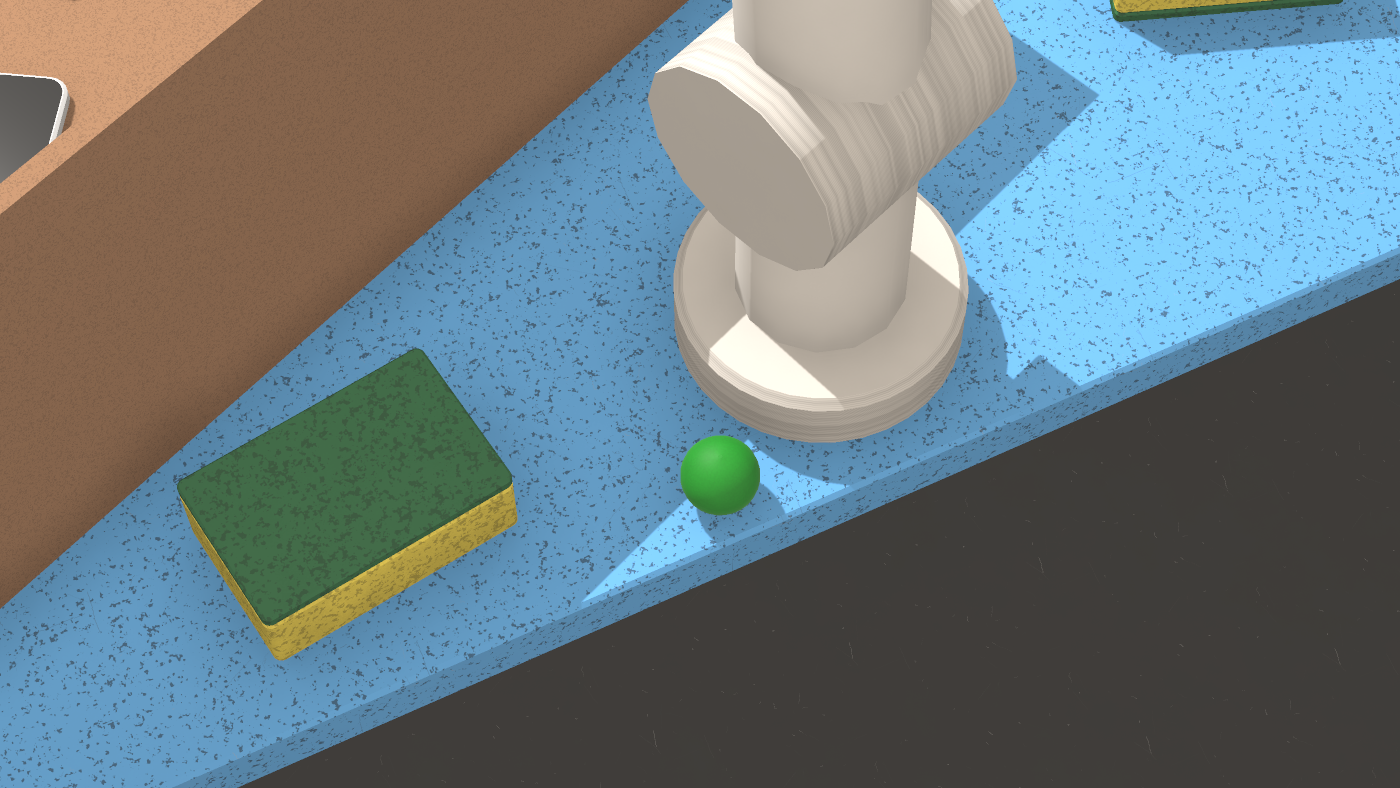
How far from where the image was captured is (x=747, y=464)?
3.701 feet

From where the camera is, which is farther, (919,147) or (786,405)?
(786,405)

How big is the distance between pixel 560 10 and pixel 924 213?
17.8 cm

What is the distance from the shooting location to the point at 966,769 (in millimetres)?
2080

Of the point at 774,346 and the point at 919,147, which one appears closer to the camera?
the point at 919,147

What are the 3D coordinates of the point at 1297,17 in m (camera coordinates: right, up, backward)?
(0.274, 0.173, -1.272)

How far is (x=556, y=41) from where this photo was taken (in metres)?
1.20

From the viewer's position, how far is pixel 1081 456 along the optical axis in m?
2.21

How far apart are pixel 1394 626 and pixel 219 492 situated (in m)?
1.26

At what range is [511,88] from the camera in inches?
47.14

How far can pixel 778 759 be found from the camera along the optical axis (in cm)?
208.5

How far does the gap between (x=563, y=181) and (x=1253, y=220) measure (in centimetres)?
30.4

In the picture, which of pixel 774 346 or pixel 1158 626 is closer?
pixel 774 346

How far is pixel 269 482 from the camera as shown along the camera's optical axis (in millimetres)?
1112

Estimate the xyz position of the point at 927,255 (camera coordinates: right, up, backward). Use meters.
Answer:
(0.096, 0.058, -1.169)

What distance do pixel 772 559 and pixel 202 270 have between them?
1.12 metres

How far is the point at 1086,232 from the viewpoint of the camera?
121.6cm
